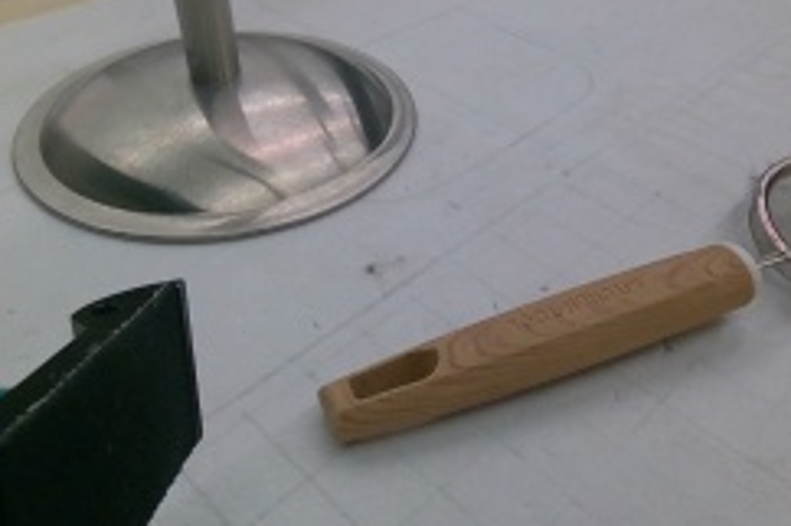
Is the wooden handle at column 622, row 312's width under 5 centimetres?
Yes
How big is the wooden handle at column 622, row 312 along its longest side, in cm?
Around 12.4 centimetres
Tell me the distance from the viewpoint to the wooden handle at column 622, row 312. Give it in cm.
Around 18.6 centimetres
